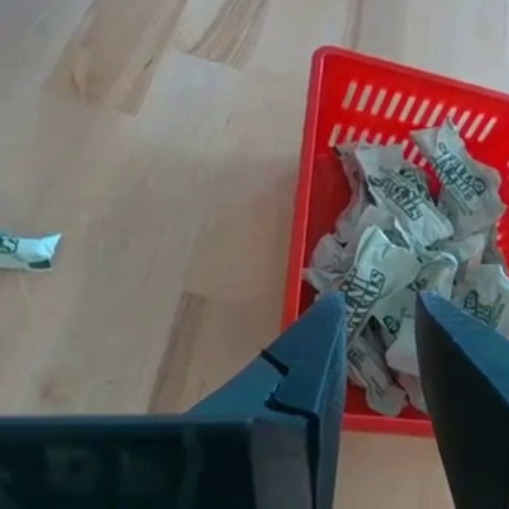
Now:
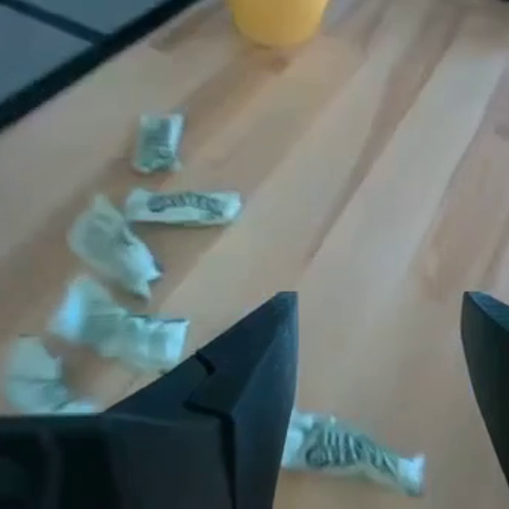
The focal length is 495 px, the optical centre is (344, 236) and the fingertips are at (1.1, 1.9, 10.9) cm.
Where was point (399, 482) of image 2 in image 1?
[20, 257]
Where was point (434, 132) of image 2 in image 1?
out of view
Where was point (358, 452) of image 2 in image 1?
out of view
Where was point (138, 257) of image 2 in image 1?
out of view
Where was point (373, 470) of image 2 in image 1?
out of view
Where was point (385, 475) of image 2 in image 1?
[4, 254]
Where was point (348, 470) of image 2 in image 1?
out of view
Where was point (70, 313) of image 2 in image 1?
out of view
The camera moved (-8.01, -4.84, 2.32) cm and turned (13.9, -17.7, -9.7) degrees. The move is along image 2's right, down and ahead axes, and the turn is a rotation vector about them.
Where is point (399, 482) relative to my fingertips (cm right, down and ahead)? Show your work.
In image 1: (20, 257)
Lens distortion: small
Corrected for the turn = (20, 257) rotated by (-13.9, 17.7, 9.7) degrees = (193, 332)
Shift in x = 193 − 399 = -206 px
Pixels from centre = 193 − 344 = -151 px
Depth = (focal length × move right − pixels from centre × move ahead) ÷ shift = (495 × (-8.01) − (-151) × 2.32) ÷ (-206) = (-3964.95 − (-350.32)) ÷ (-206) = -3614.63 ÷ (-206) = 17.5 cm
Right of the camera = (x − centre x) × depth ÷ focal length = (399 − 344) × 17.5 ÷ 495 = 1.9 cm
Down from the camera = (y − centre y) × depth ÷ focal length = (482 − 236) × 17.5 ÷ 495 = 8.7 cm
Offset = (right, down, depth) − fingertips = (1.9, 8.7, 17.5) − (1.1, 1.9, 10.9) = (0.8, 6.8, 6.6) cm
Would closing now pinch that exact spot? no
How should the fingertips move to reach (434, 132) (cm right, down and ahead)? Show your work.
In image 1: out of view, so can't triangulate
Depth ≈ 31.2 cm
Right of the camera = (x − centre x) × depth ÷ focal length = (434 − 344) × 31.2 ÷ 495 = 5.7 cm
Down from the camera = (y − centre y) × depth ÷ focal length = (132 − 236) × 31.2 ÷ 495 = -6.6 cm
Offset = (right, down, depth) − fingertips = (5.7, -6.6, 31.2) − (1.1, 1.9, 10.9) = (4.6, -8.5, 20.3) cm
Would closing now pinch that exact spot? no
